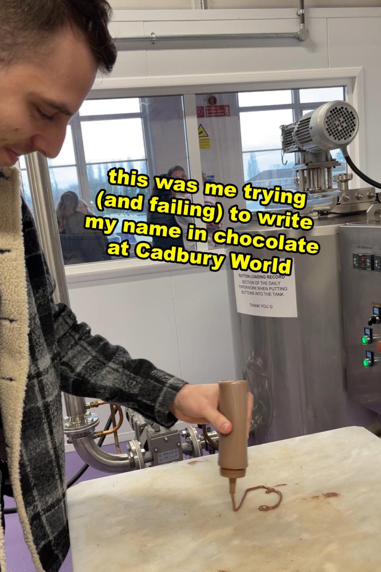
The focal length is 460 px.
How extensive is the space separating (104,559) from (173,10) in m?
2.61

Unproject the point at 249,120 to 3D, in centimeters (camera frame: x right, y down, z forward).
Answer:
(36, -102, 285)

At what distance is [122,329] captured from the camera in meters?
2.70

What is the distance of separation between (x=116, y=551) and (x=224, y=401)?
1.02 ft

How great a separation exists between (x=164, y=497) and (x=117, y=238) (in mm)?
2005

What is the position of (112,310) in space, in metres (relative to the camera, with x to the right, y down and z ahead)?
(-0.45, 0.14, 2.67)

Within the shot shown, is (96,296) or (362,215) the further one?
(96,296)

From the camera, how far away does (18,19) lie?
0.51 m

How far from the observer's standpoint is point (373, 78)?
9.32ft

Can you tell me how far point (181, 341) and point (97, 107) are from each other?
1.43 metres

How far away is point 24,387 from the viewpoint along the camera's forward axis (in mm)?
701

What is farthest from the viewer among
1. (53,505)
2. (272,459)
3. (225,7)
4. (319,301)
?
(225,7)

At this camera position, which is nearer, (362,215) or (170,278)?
(362,215)

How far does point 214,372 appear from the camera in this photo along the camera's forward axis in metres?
2.87

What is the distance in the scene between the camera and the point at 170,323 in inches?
108

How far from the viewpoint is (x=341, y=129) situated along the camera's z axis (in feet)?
5.44

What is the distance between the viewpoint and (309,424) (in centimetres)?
173

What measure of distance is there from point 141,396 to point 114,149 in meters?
2.11

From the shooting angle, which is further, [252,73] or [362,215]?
[252,73]

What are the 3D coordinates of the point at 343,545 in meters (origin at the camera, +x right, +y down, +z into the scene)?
(0.25, 0.41, 0.74)

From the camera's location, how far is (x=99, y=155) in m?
2.67

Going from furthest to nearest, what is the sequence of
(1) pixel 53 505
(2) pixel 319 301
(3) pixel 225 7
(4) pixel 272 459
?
(3) pixel 225 7 > (2) pixel 319 301 > (4) pixel 272 459 > (1) pixel 53 505

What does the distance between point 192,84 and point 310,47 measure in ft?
2.49
